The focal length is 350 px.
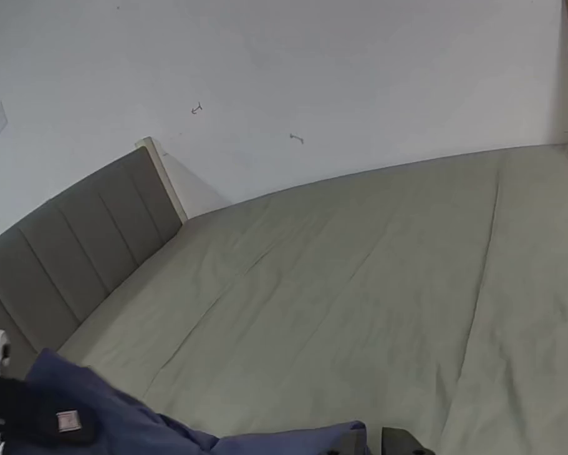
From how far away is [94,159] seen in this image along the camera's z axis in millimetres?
1573

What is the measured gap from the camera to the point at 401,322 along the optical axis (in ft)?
1.451

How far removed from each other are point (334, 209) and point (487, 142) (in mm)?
553

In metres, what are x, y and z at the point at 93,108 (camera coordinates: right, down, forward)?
(-0.872, -0.551, 1.443)

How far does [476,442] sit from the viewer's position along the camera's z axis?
24.9cm

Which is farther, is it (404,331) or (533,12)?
(533,12)

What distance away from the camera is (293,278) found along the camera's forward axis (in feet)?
2.184

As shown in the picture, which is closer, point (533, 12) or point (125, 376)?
point (125, 376)

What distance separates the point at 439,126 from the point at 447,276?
697mm

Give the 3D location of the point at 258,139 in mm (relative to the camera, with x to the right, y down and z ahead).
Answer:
(-98, -313, 1258)

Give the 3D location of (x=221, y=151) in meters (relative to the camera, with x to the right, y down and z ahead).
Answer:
(-0.243, -0.285, 1.331)

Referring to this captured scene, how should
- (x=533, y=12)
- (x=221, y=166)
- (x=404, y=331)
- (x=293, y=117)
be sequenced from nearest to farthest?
(x=404, y=331) < (x=533, y=12) < (x=293, y=117) < (x=221, y=166)

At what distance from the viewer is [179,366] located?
0.557m

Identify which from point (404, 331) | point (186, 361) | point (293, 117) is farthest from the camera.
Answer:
point (293, 117)

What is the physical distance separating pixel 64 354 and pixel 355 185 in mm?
959

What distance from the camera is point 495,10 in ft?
2.608

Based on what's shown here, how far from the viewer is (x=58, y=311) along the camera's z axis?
90.5 centimetres

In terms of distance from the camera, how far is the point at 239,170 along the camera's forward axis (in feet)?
4.397

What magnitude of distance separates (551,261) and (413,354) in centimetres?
26.9

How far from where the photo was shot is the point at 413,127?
105.0cm

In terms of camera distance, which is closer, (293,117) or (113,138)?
(293,117)

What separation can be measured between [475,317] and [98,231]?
3.662 feet

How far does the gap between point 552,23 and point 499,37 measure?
7.03 inches
